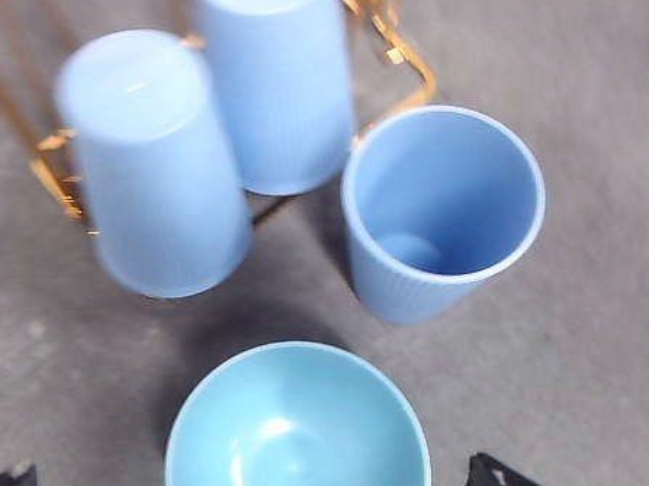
**Question:** Grasp planning: width of the cup @ (x=154, y=158) (inches)? Digits only.
**Answer:** 2.7

**Question:** What does the cup @ (x=154, y=158) measure lengthwise (inches)? Digits only.
**Answer:** 4.9

**Question:** Work out which of the bowl @ (x=299, y=467) and the cup @ (x=154, y=158) is closer to the camera.
**Answer:** cup

